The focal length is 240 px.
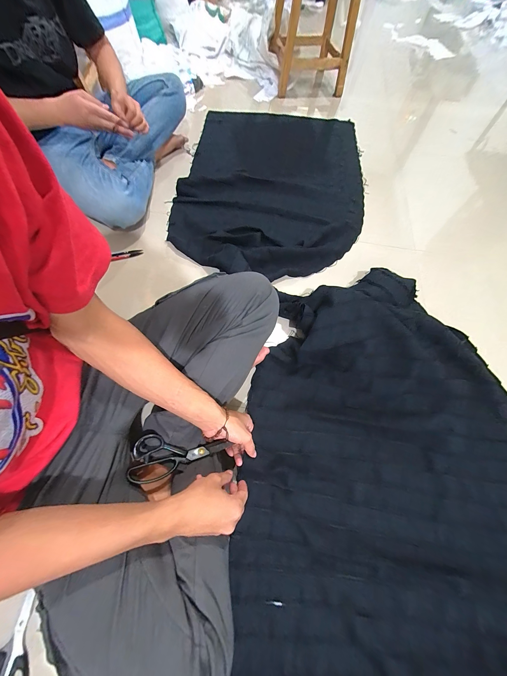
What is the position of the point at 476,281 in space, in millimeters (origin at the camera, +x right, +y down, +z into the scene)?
(881, -221, 947)

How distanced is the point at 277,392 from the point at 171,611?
1.266 ft

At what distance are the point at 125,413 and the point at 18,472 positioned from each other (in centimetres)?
13.9

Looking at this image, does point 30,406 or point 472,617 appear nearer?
point 30,406

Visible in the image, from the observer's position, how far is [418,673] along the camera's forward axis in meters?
0.393

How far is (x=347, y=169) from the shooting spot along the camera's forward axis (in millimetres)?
923

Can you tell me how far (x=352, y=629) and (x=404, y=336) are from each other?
54.3 cm

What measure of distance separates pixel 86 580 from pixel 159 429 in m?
0.202

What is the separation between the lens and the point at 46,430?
13.22 inches

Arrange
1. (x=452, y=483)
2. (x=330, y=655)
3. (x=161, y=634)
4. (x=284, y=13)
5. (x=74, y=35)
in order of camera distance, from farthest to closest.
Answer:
(x=284, y=13), (x=74, y=35), (x=452, y=483), (x=330, y=655), (x=161, y=634)

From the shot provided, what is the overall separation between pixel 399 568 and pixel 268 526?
0.250m

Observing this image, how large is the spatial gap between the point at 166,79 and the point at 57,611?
135.0 cm

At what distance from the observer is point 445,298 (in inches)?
37.41

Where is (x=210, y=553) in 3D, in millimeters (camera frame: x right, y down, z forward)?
(-67, 333, 371)

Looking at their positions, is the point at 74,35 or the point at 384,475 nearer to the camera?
the point at 384,475

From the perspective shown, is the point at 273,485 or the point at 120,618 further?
the point at 273,485

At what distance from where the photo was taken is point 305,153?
1.046 m

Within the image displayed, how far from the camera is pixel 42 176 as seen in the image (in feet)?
0.734

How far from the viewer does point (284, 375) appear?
1.936ft

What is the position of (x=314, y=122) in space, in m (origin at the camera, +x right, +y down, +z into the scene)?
(0.286, -1.008, 1.123)

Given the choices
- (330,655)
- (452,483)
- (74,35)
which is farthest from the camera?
(74,35)

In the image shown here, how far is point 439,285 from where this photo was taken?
90.5 cm

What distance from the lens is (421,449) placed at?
53.7 cm
